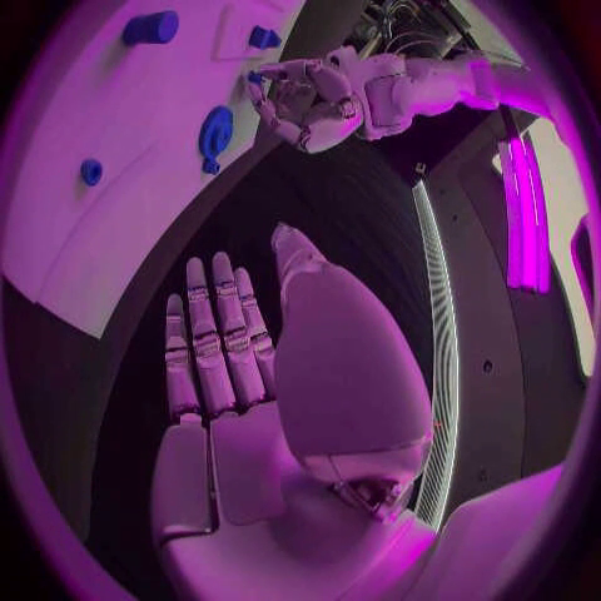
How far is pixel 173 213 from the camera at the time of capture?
0.185 m

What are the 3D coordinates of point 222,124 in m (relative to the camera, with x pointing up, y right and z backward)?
(0.179, -0.094, -0.159)

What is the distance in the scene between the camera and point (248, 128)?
244 millimetres

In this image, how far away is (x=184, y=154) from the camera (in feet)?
0.479

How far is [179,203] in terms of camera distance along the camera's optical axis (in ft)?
0.616

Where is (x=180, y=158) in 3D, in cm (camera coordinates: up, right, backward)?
(13.2, -13.5, -14.4)

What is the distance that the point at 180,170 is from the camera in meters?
0.156

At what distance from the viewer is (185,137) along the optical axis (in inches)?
5.17

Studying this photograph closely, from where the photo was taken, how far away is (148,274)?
195 millimetres

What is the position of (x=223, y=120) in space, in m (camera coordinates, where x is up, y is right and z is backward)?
(0.182, -0.093, -0.157)

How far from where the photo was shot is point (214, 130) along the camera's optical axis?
15.7 centimetres

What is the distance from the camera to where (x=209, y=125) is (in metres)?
0.146
